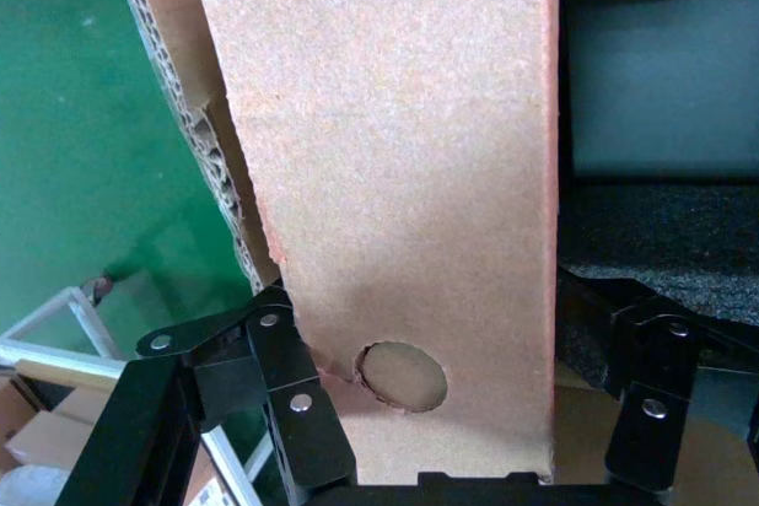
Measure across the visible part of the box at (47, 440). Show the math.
Actual size ≈ 11.6 cm
Opposite edges: (40, 465), (56, 414)
Apparent size = √((56 - 40)² + (465 - 414)²) = 53 px
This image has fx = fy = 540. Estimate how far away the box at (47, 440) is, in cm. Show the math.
Distance = focal length × actual size / apparent size = 540 × 11.6 / 53 = 118.2 cm
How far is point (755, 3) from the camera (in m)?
0.274
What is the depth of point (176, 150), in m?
1.332
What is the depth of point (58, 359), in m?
1.319
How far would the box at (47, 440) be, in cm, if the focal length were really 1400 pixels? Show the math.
Distance = focal length × actual size / apparent size = 1400 × 11.6 / 53 = 306.4 cm
